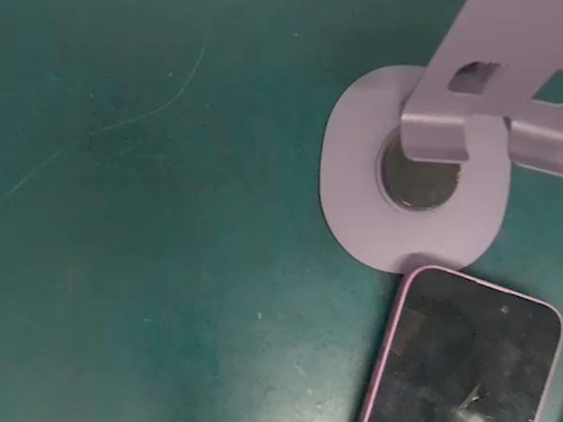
Query: how far between the point at (331, 133) and the point at (424, 405)
[meters] Return JSON.
Result: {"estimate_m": 0.116}
Query: Guess how far the point at (331, 133) is from the lens. [meters] Return JSON.
Result: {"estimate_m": 0.236}
Query: Work out how far the point at (191, 349) is from the camera's viewpoint. [meters] Return JSON.
Result: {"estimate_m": 0.217}
